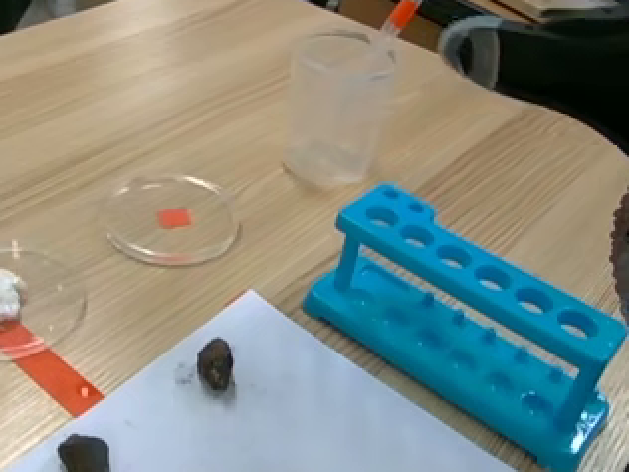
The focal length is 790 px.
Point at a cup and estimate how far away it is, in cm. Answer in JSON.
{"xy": [347, 98], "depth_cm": 52.4}
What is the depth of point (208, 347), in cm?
41.3
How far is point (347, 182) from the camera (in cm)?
57.6
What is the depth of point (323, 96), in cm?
52.8
